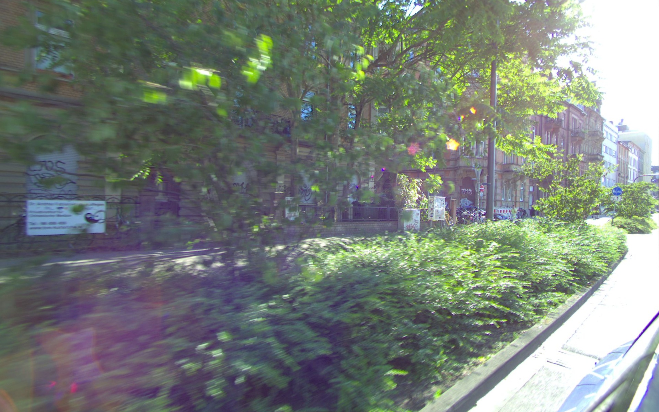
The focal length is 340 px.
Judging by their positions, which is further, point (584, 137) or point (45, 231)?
point (584, 137)

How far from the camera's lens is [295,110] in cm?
303

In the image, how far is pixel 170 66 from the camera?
1804 millimetres

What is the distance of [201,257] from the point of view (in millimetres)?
7561

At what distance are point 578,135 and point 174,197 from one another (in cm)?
6053

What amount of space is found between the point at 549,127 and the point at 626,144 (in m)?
50.0

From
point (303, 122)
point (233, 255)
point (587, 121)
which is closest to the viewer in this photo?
point (303, 122)

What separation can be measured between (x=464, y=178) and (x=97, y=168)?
111 feet

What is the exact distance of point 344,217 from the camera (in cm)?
1343

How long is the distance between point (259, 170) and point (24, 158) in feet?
6.18

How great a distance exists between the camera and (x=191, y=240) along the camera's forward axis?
3282mm

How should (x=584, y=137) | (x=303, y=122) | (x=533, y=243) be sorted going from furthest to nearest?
(x=584, y=137) → (x=533, y=243) → (x=303, y=122)

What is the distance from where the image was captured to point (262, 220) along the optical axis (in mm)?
3490

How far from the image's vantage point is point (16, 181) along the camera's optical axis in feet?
36.6

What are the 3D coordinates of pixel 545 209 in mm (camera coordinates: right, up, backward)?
(7490, -260, -11557)

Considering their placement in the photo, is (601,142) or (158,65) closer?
(158,65)

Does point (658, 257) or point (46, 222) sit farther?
point (658, 257)

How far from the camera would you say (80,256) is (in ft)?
23.0

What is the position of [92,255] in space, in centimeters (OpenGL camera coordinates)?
(-492, -109, -720)

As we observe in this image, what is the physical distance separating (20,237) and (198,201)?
7.01 m

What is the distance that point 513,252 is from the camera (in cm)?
530

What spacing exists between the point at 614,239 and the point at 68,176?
11.5 metres

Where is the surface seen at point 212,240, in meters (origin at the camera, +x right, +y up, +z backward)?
(-1.04, -0.34, -3.17)
